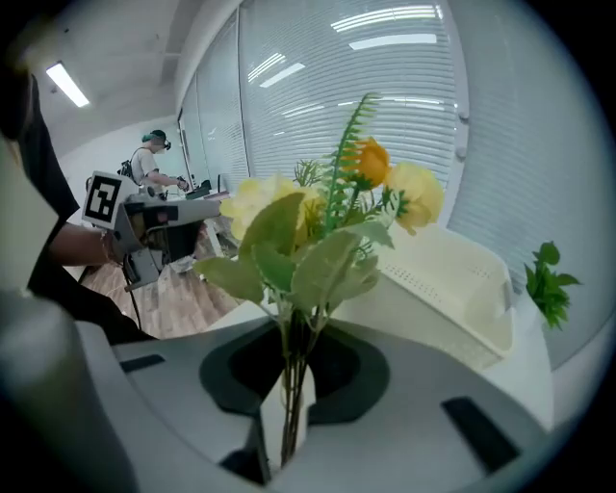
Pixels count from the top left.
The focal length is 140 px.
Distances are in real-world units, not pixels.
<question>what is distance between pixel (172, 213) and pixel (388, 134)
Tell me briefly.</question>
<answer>My estimate is 57.4 centimetres.</answer>
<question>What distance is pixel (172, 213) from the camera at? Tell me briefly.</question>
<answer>Around 14.0 centimetres.</answer>
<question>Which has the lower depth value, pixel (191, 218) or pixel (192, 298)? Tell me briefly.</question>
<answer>It looks like pixel (191, 218) is nearer.</answer>
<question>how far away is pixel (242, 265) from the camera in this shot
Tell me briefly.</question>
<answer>Looks like 8.5 centimetres.</answer>
